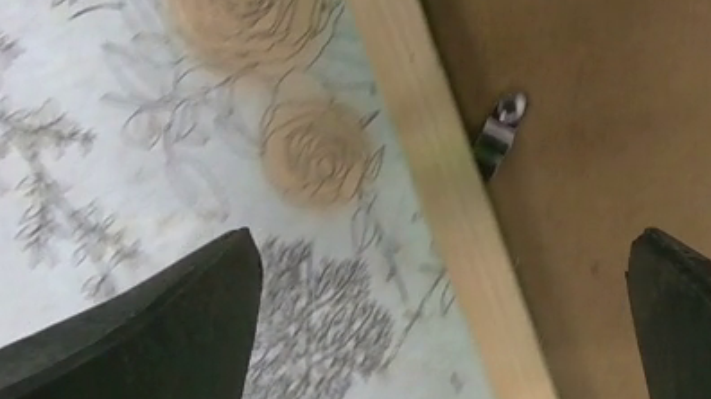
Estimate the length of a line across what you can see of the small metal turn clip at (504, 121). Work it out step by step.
Actual size ~ 2.0 cm
Edge pixels: (479, 168), (520, 94)
Size in the image = sqrt((520 - 479)**2 + (168 - 94)**2) = 85 px
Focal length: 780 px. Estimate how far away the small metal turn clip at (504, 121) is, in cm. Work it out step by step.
Depth = focal length * actual size / size in the image = 780 * 2.0 / 85 = 18.4 cm
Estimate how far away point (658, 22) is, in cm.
18.3
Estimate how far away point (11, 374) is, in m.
0.080
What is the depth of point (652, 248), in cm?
13.3
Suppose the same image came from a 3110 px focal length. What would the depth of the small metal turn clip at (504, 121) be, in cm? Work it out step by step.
Depth = focal length * actual size / size in the image = 3110 * 2.0 / 85 = 73.2 cm
